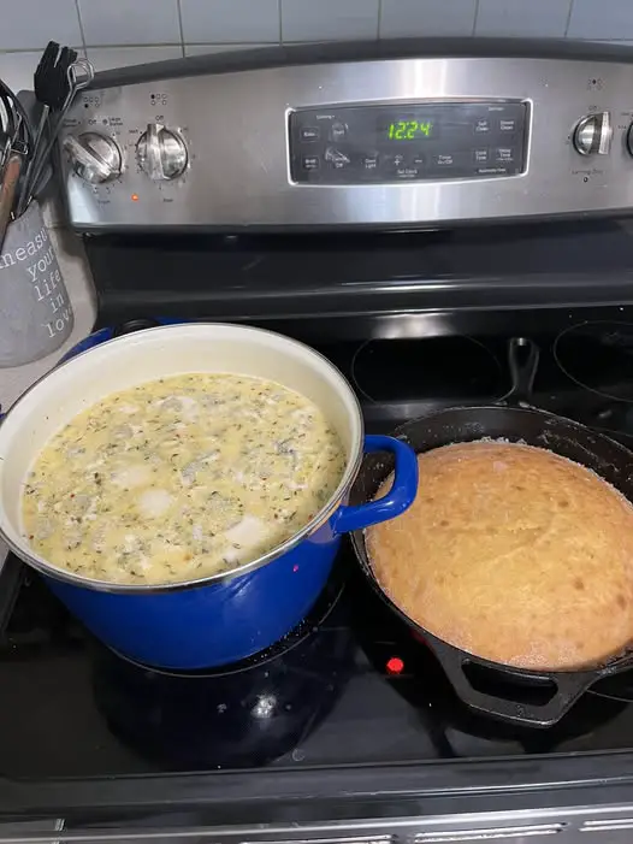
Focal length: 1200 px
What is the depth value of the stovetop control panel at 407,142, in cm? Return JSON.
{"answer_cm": 118.7}
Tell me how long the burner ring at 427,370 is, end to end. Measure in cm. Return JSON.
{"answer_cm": 15.8}
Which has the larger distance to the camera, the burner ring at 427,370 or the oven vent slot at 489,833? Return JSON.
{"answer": "burner ring"}
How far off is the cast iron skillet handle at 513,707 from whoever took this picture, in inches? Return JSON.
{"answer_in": 35.2}
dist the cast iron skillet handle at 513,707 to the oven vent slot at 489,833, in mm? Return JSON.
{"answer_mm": 127}
